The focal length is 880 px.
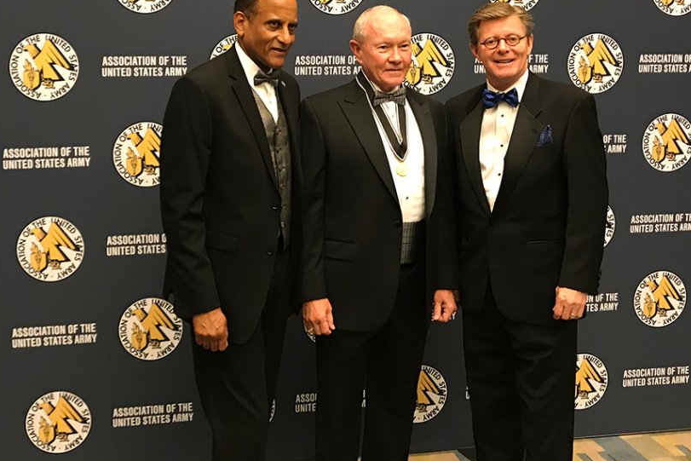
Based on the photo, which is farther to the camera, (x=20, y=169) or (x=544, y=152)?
(x=20, y=169)

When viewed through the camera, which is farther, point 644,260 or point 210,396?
point 644,260

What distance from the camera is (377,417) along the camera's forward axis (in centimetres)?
289

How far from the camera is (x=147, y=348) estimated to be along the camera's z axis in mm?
3387

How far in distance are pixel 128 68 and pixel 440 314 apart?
1.43 m

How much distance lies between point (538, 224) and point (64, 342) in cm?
181

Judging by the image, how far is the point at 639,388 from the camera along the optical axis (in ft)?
12.4

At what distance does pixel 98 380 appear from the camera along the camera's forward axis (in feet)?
11.0

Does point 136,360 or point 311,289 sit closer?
point 311,289

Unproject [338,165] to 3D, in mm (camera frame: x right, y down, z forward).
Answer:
(-20, -195, 2640)

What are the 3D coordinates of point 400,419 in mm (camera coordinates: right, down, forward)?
(178, 616, 2891)

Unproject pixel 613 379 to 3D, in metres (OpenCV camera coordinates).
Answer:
(1.14, 0.64, 3.75)

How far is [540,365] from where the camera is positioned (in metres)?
2.77

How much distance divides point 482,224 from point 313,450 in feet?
4.38

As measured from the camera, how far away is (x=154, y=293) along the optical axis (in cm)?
336

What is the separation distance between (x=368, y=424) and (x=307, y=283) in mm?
582

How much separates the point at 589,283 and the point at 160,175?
133 centimetres

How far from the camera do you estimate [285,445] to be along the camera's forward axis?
3.54 metres

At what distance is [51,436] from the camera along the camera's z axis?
3358mm

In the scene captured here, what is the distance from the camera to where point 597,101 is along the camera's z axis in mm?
3524

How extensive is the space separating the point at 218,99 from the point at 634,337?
85.9 inches
